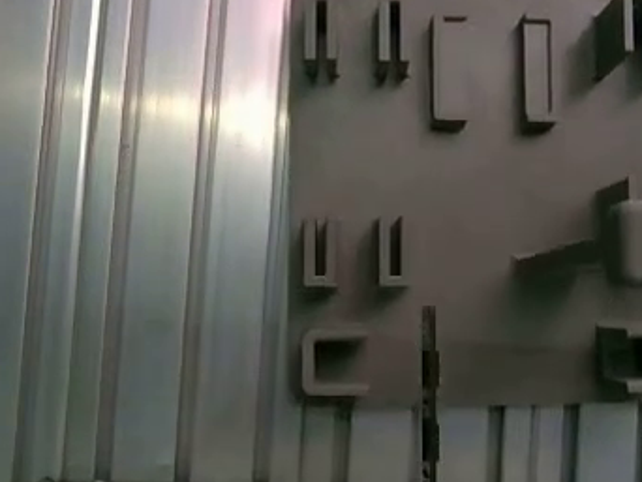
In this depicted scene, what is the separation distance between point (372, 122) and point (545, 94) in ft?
0.293

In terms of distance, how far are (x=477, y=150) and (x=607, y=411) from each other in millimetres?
152

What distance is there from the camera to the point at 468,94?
0.379 meters

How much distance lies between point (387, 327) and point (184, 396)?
10.8cm

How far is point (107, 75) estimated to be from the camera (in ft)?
1.298

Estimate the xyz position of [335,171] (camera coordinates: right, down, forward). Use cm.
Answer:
(0.8, -3.5, 38.3)

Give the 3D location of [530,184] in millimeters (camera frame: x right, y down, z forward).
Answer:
(108, -29, 380)

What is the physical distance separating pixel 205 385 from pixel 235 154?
0.389 ft

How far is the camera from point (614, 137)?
38.2cm

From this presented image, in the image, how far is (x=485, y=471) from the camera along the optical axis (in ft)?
1.220

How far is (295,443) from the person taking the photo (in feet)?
1.229

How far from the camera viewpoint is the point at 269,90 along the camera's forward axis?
0.393 meters

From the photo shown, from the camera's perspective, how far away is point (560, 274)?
373mm

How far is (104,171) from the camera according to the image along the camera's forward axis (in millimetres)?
390

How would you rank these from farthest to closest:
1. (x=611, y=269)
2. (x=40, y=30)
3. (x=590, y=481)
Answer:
(x=40, y=30) → (x=590, y=481) → (x=611, y=269)

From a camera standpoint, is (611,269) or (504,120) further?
(504,120)

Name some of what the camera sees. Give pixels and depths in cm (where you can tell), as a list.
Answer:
- fixture (489, 201): 37.9 cm
- ram (428, 424)

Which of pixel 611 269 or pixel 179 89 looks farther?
pixel 179 89
